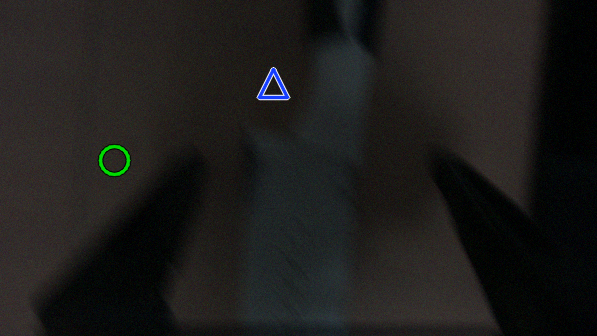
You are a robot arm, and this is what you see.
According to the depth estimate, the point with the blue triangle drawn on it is 13.6 centimetres from the camera.
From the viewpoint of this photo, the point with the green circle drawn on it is 13.2 centimetres away.
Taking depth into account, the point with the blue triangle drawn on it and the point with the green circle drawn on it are 7.7 centimetres apart.
